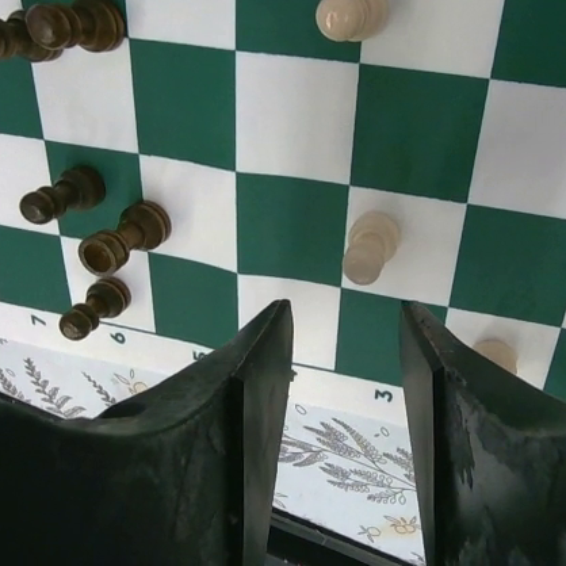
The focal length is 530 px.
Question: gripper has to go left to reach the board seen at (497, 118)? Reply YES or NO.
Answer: NO.

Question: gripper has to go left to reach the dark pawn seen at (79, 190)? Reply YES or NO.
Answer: YES.

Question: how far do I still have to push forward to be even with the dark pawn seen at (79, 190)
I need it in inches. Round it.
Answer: 2 in more.

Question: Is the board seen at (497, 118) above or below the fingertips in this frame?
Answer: In the frame, the board seen at (497, 118) is above the fingertips.

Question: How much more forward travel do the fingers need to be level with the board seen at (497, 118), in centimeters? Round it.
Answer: Roughly 4 cm ahead of the tips.

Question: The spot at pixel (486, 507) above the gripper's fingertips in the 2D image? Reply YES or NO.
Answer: NO.

